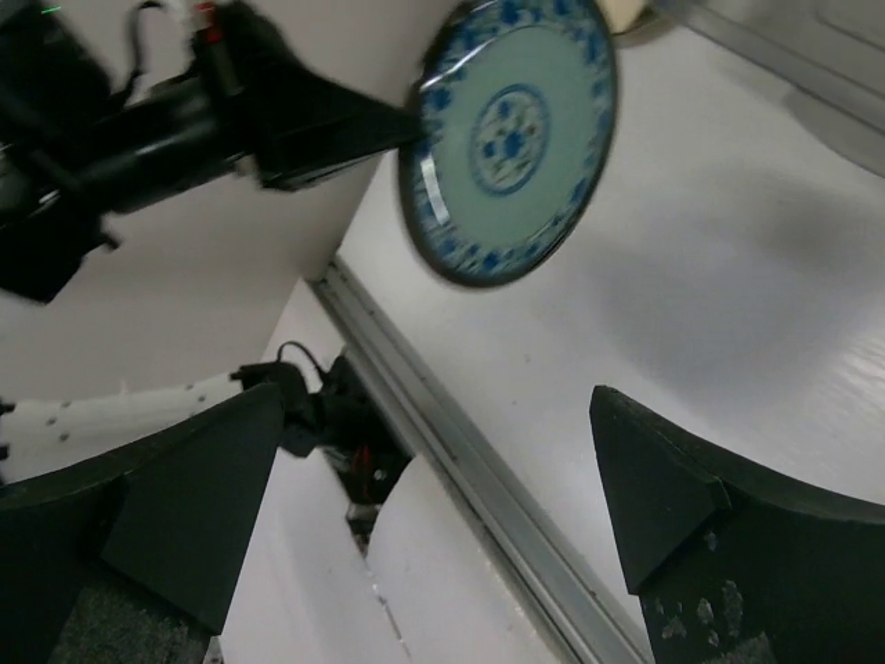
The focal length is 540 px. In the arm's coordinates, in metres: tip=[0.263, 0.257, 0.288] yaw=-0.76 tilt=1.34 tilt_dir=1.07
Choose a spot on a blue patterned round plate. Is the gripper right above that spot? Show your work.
Blue patterned round plate: pixel (515, 100)
Going straight down, the gripper lands at: (775, 468)
Error right in the image ≈ -0.025 m
Error up in the image ≈ 0.164 m
Image right, in the arm's axes = (cos(yaw), sin(yaw)) = (cos(-0.76), sin(-0.76)) = (0.725, -0.689)
Image up, in the arm's axes = (-sin(yaw), cos(yaw)) = (0.689, 0.725)
Move = error right × image right + error up × image up = -0.025 × (0.725, -0.689) + 0.164 × (0.689, 0.725) = (0.095, 0.136) m
Target = tip + move = (0.263, 0.257) + (0.095, 0.136) = (0.358, 0.393) m
Length of the move = √(0.095² + 0.136²) = 0.166 m
Lined up (within 0.02 m)? 0.166 ≥ 0.02, so no
